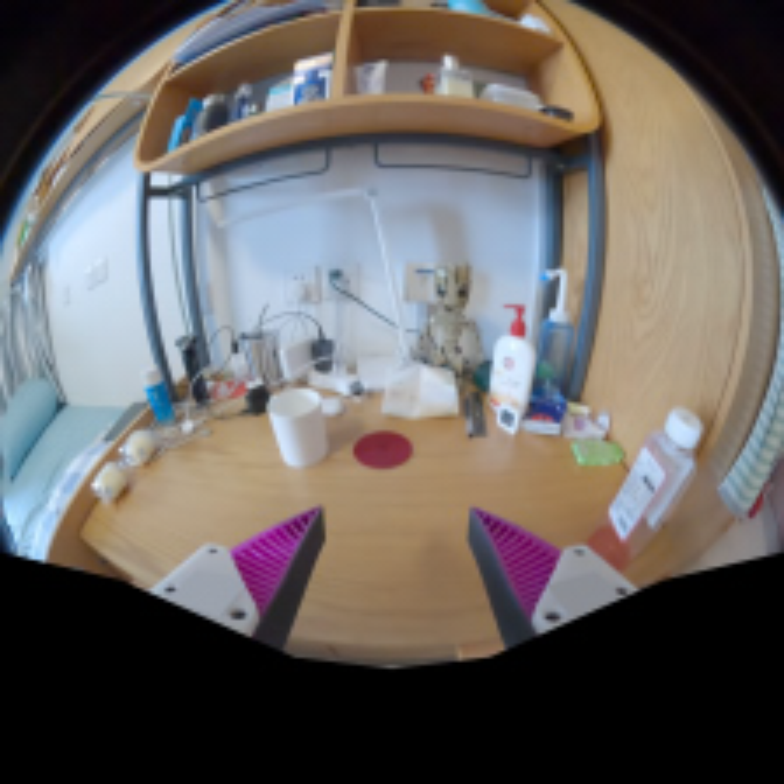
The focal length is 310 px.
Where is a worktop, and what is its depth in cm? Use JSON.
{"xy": [393, 491], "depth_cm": 37.5}
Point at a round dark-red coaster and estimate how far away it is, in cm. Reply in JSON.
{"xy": [383, 449], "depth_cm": 44.8}
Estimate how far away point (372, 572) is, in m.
0.273
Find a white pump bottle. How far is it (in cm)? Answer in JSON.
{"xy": [516, 365], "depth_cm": 46.0}
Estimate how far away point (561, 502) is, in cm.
33.5
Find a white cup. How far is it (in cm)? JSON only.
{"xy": [302, 428], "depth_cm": 38.3}
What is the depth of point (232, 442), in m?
0.463
